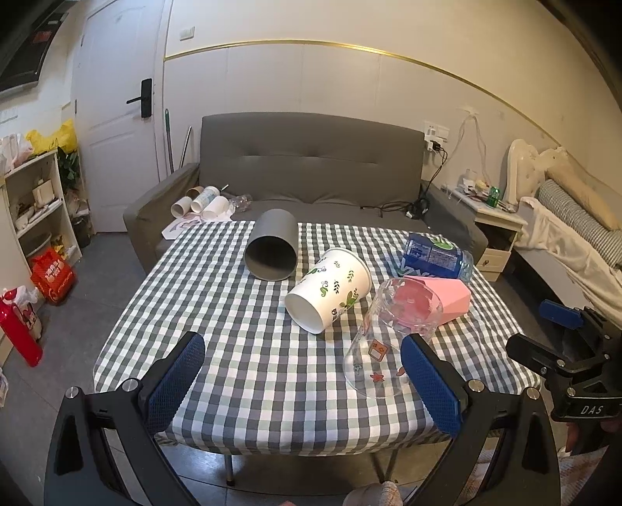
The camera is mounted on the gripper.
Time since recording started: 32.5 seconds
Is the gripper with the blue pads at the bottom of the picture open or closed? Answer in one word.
Open
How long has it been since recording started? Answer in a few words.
32.5 seconds
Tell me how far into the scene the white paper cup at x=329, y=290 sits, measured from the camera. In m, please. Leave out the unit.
0.235
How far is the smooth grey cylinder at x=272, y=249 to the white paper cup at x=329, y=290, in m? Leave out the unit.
0.161
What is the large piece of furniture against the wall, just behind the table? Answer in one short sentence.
It is a grey sofa.
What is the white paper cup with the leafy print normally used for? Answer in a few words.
Holding drinks
